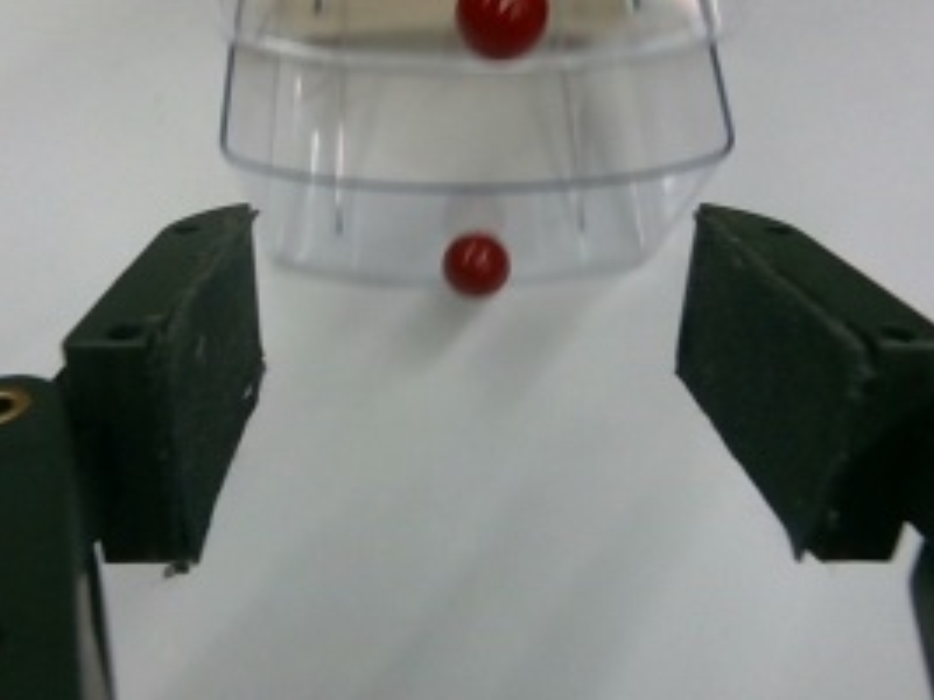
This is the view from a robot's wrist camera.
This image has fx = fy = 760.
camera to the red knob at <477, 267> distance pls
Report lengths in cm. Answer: I'd estimate 19 cm.
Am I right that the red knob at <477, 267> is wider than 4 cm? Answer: No.
